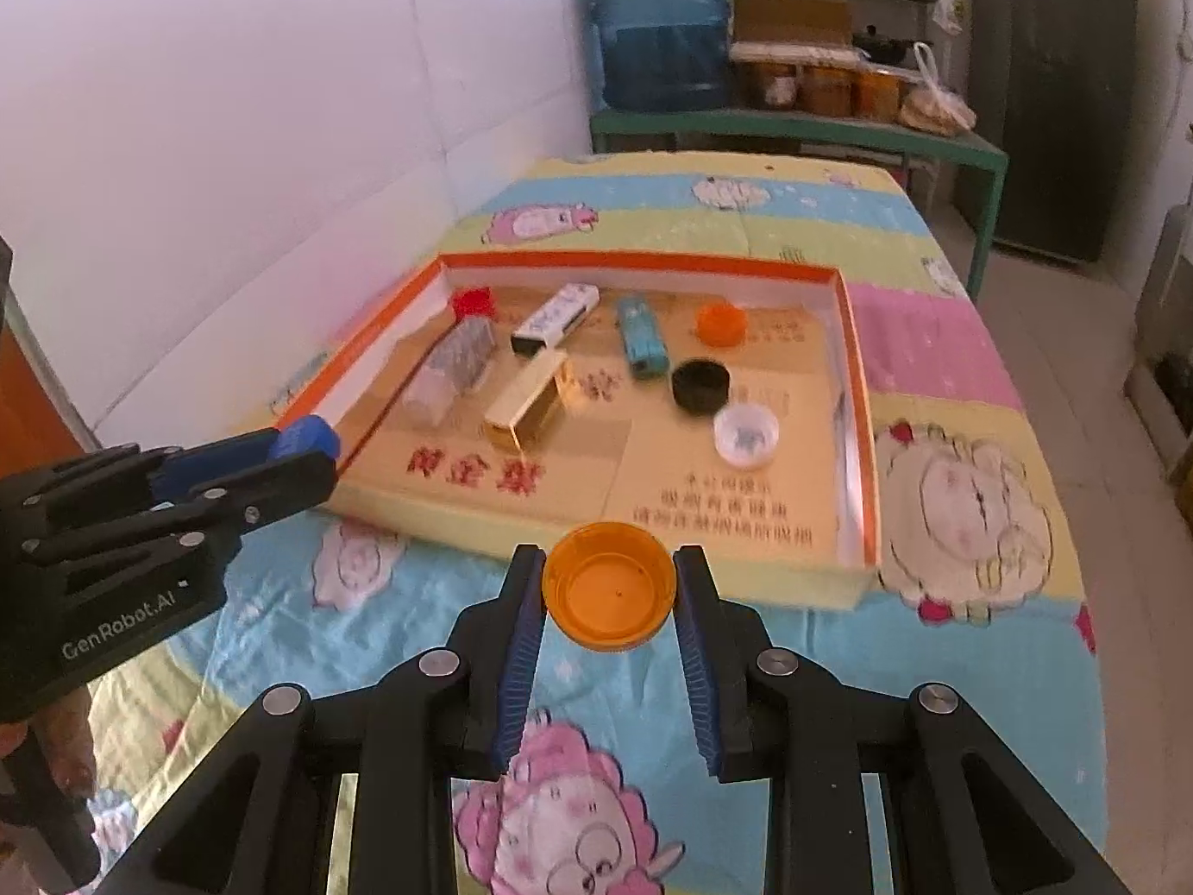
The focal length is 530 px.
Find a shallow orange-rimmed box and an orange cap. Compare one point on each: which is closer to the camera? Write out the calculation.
Shallow orange-rimmed box: at (759, 285), depth ≈ 34.1 cm
Orange cap: at (611, 577), depth ≈ 11.7 cm
Depths: 11.7 < 34.1
Closer: orange cap
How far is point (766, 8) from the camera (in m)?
0.78
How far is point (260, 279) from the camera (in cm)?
31.9
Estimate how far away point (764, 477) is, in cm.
23.7
